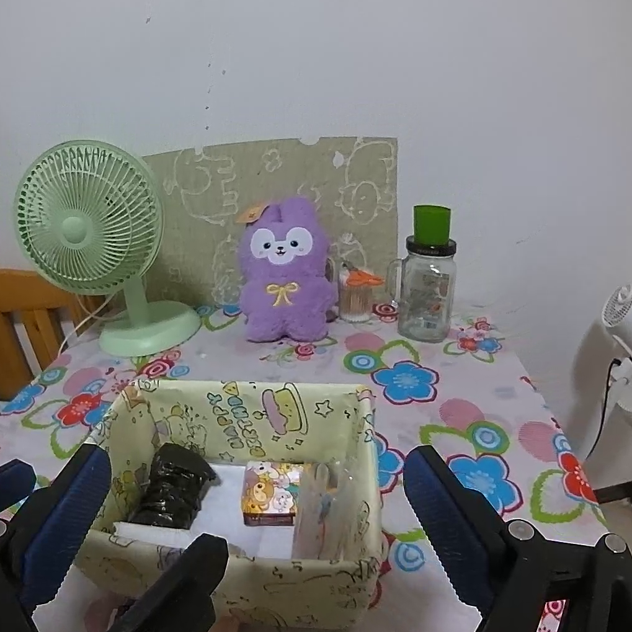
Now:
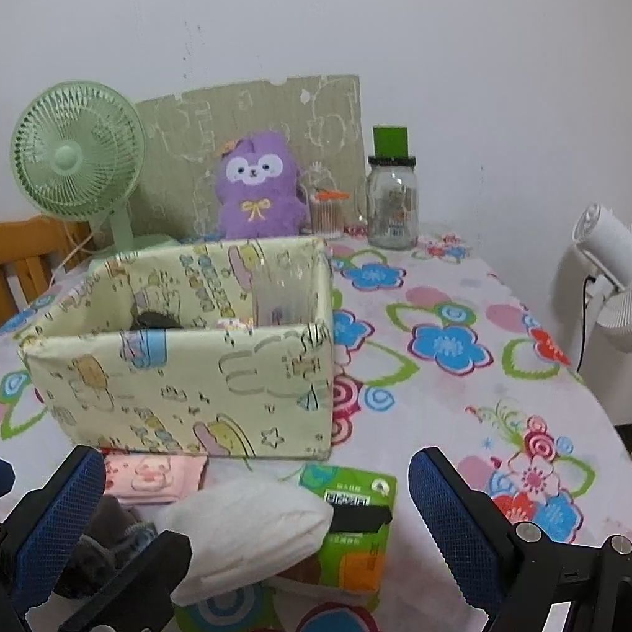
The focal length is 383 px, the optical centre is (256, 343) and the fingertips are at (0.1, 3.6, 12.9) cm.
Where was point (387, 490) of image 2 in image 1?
out of view
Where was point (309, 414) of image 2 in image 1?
[347, 610]
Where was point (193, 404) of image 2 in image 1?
[231, 599]
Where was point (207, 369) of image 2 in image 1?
[250, 585]
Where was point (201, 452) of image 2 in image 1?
[235, 621]
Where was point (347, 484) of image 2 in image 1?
out of view
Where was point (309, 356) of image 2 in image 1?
[356, 585]
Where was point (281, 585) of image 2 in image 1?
out of view
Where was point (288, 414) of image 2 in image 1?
[326, 608]
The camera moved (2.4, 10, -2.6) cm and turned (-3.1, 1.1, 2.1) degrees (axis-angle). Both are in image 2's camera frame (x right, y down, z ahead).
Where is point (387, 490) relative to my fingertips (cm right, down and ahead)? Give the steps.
Match in image 1: out of view, so can't triangulate
Depth ≈ 18.1 cm
Right of the camera ≈ 6.8 cm
Down from the camera ≈ 7.7 cm
From the fingertips = (right, down, depth) - fingertips = (6.8, 7.7, 18.1) - (0.1, 3.6, 12.9) = (6.7, 4.1, 5.2) cm
Would closing now pinch that exact spot? no
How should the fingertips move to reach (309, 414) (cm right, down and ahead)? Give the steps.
Match in image 1: (347, 610)
Lens distortion: too large to triangulate
Depth ≈ 21.0 cm
Right of the camera = (x - centre x) * depth / focal length = (309 - 256) * 21.0 / 383 = 2.9 cm
Down from the camera = (y - centre y) * depth / focal length = (414 - 343) * 21.0 / 383 = 3.9 cm
From the fingertips = (right, down, depth) - fingertips = (2.9, 3.9, 21.0) - (0.1, 3.6, 12.9) = (2.8, 0.3, 8.1) cm
Would closing now pinch that exact spot? no
